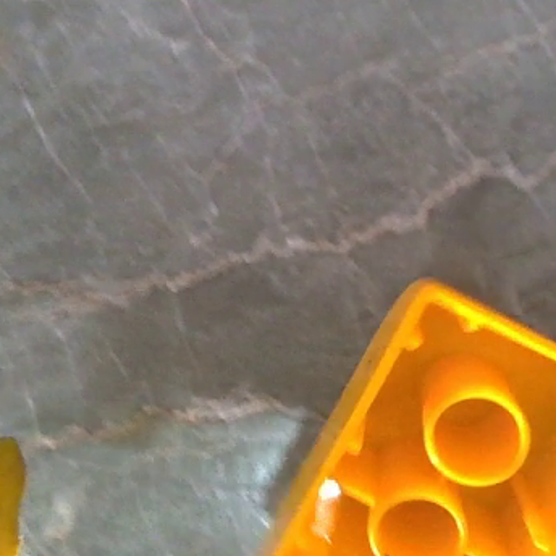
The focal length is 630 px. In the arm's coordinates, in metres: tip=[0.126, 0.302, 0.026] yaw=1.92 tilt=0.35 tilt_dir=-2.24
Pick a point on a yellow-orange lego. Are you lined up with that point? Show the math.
Yellow-orange lego: pixel (469, 451)
Going straight down, the gripper lands at: (298, 469)
Offset right in the picture: about 0.024 m
Offset up in the picture: about 0.008 m
Picture right, in the arm's axes = (cos(yaw), sin(yaw)) = (cos(1.92), sin(1.92)) = (-0.342, 0.940)
Picture up, in the arm's axes = (-sin(yaw), cos(yaw)) = (-0.940, -0.342)
Move = offset right * picture right + offset up * picture up = 0.024 * (-0.342, 0.940) + 0.008 * (-0.940, -0.342) = (-0.016, 0.020) m
Goal = tip + move = (0.126, 0.302) + (-0.016, 0.020) = (0.110, 0.322) m
Distance to move = sqrt((-0.016)^2 + 0.020^2) = 0.026 m
Lined up (within 0.02 m)? 0.026 >= 0.02, so no
